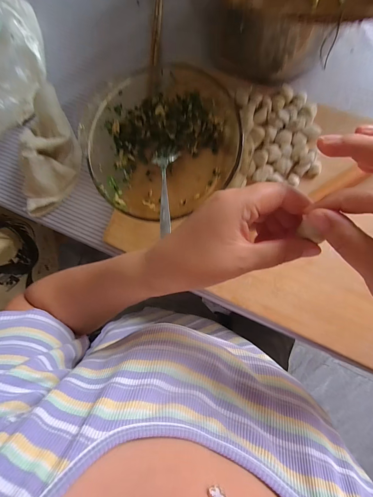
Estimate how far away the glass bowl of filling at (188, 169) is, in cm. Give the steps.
Opposite edges: (81, 142), (243, 142)
Real span ~ 22.8 cm
Apparent span = 243 - 81 = 162 px
Focal length ~ 260 px
Distance = focal length * real span / apparent span = 260 * 22.8 / 162 = 36.6 cm
